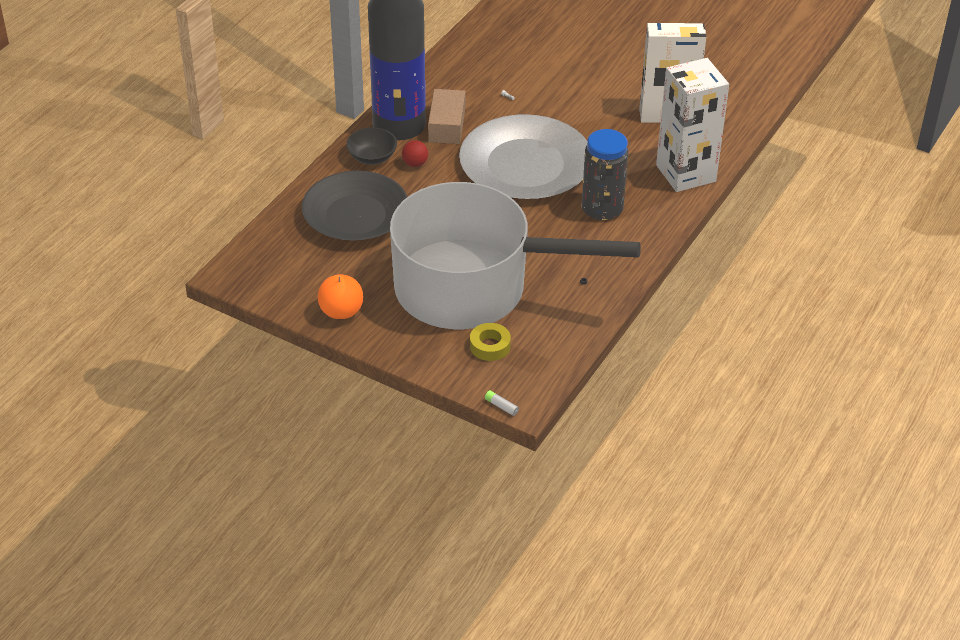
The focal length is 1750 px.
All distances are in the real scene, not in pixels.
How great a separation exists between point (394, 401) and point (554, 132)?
858mm

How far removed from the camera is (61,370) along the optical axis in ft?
11.700

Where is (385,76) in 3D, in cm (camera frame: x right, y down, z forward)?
(-15.0, -38.7, 277.4)

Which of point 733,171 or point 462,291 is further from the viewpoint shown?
point 733,171

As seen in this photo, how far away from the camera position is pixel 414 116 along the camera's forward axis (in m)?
2.837

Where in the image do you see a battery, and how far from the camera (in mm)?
[501, 403], 2426 mm

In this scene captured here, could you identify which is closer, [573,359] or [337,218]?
[573,359]

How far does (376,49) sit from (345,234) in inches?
12.00

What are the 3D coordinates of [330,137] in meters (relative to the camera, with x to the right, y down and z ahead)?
(-0.352, -0.430, 4.117)

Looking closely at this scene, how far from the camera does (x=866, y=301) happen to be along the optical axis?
12.250ft

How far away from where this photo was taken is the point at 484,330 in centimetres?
251.9

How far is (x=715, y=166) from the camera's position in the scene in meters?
2.767

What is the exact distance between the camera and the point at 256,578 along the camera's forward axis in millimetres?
3195

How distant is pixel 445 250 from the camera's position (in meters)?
2.663

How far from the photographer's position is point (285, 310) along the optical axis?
101.27 inches

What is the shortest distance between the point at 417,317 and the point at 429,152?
38.7 cm

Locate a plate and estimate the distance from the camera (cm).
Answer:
[352,205], 273.6 cm

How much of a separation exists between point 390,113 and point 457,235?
0.276m
